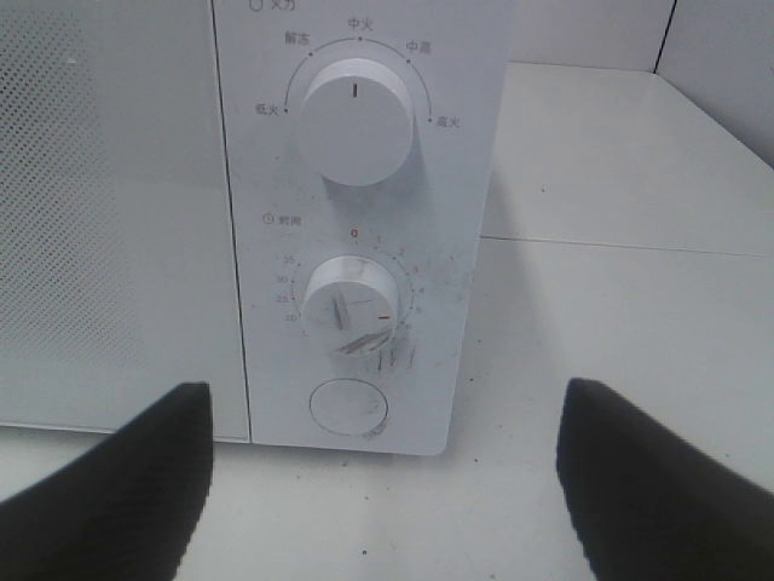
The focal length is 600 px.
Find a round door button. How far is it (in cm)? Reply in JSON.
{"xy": [347, 406], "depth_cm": 27.8}
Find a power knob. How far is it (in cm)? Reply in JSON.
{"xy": [356, 121], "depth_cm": 18.8}
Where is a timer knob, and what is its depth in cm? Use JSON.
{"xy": [350, 303], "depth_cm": 22.6}
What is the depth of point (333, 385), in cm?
27.1
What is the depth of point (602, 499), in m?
0.102
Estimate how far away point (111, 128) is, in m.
0.214
